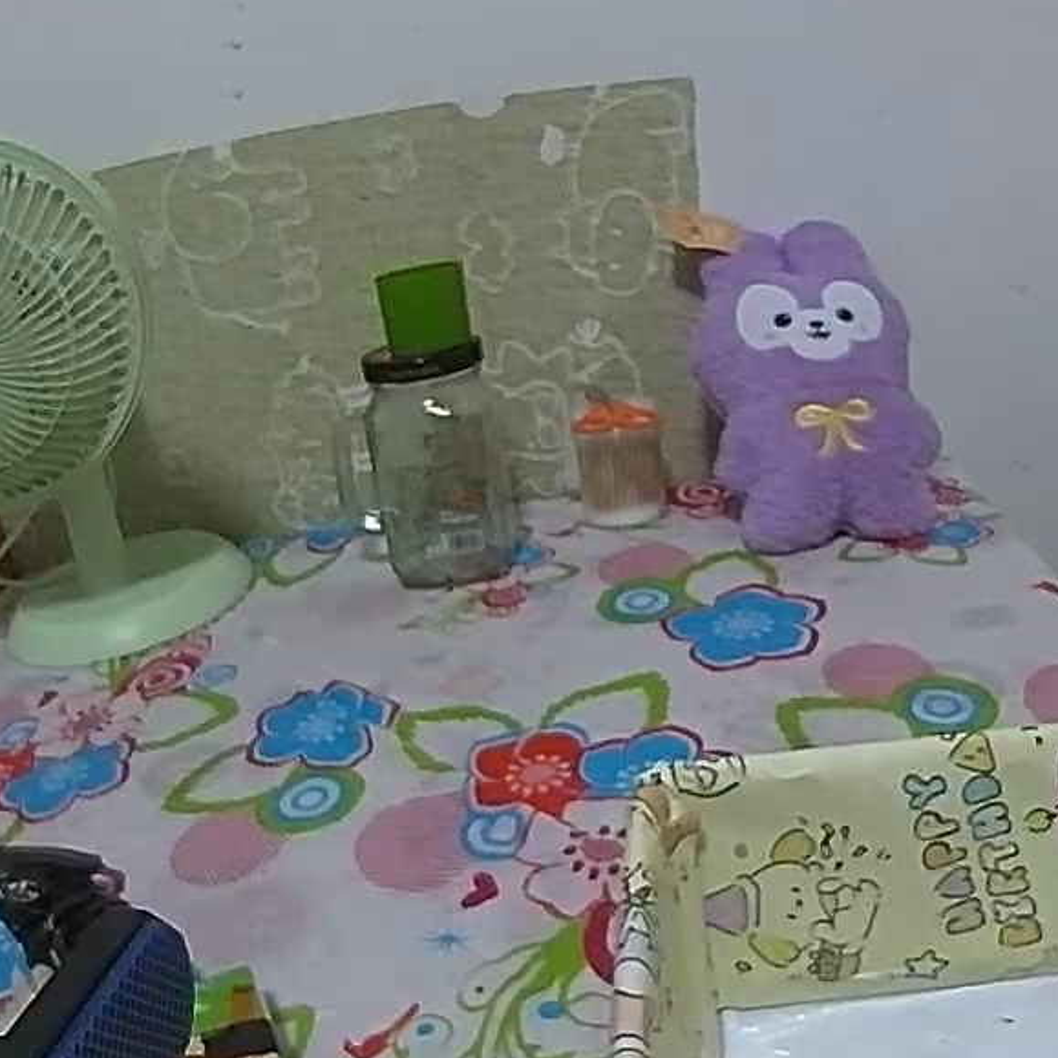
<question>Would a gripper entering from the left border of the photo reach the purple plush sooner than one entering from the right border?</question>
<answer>No.</answer>
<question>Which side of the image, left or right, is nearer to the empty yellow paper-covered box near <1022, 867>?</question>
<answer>Right.</answer>
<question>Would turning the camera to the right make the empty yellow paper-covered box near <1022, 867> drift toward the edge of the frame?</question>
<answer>No.</answer>
